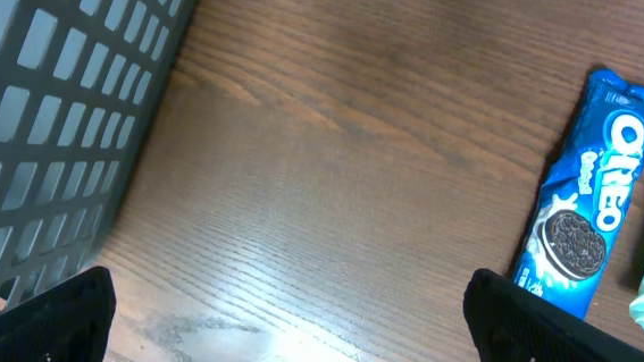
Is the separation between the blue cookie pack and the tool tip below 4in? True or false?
false
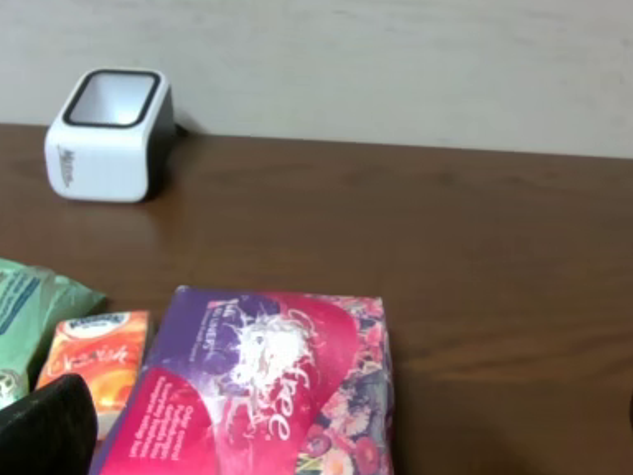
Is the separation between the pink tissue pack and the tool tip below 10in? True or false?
true
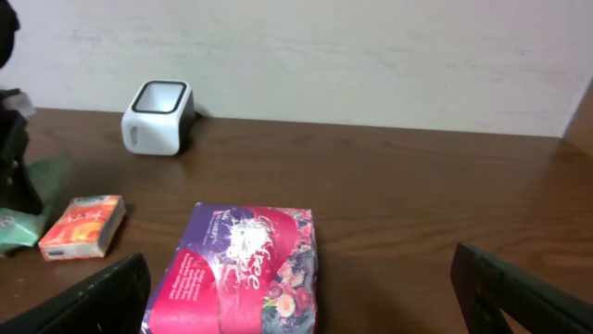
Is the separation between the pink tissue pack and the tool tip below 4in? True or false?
false
